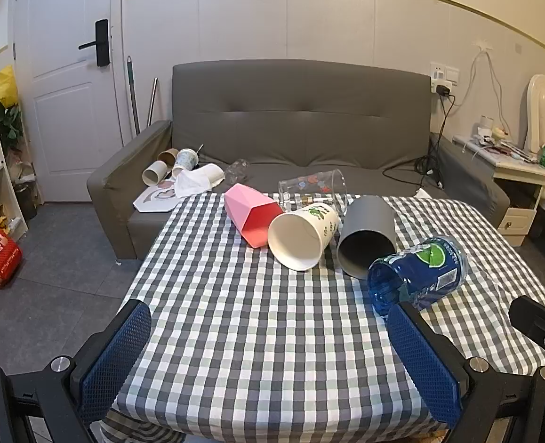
Input: The white paper cup located at (x=303, y=234) — depth? Tell me briefly.
Output: Roughly 0.335 meters from the viewpoint.
Input: i need the depth for the blue labelled plastic cup located at (x=418, y=272)
Tell me briefly.
Output: Roughly 0.253 meters from the viewpoint.
Input: How much further from the camera does pixel (x=42, y=162) appear to be than the checked tablecloth located at (x=260, y=322)? Tell me briefly.
Output: 1.146 meters, approximately.
Input: Which is closer: the pink faceted cup located at (x=252, y=215), the grey sofa located at (x=303, y=124)? Tell me briefly.
Output: The pink faceted cup, I think.
Input: The pink faceted cup located at (x=252, y=215) and the white paper cup located at (x=303, y=234): distance? Answer in a sentence.
Output: That's roughly 0.070 meters.
Input: Identify whichever of pixel (x=125, y=284) and pixel (x=294, y=281) lies farther from the camera. Answer in a sentence.
Output: I think pixel (x=125, y=284).
Input: which one is more distant pixel (x=431, y=62) or pixel (x=310, y=206)
Answer in a sentence.
Output: It's pixel (x=431, y=62).
Input: Guess how far pixel (x=184, y=181) is from the lens. Tell me briefly.
Output: Looks like 0.983 meters.
